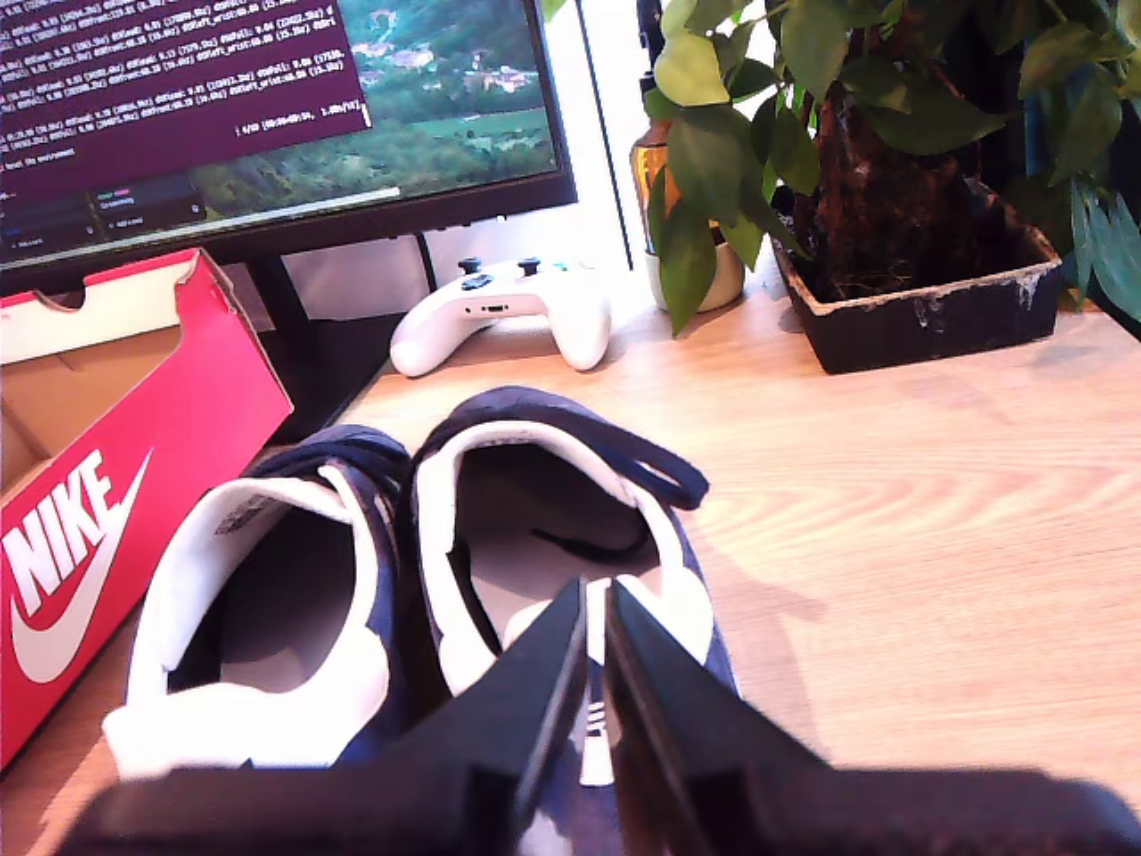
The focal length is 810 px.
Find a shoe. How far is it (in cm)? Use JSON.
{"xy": [262, 667], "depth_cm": 27.5}
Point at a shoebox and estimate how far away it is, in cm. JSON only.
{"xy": [139, 393], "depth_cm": 39.4}
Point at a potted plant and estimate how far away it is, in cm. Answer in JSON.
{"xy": [910, 263], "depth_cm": 47.3}
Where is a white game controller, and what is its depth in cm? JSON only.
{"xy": [508, 289], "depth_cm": 52.3}
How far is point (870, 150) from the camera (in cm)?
43.8
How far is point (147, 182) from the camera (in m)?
0.476
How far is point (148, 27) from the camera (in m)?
0.430
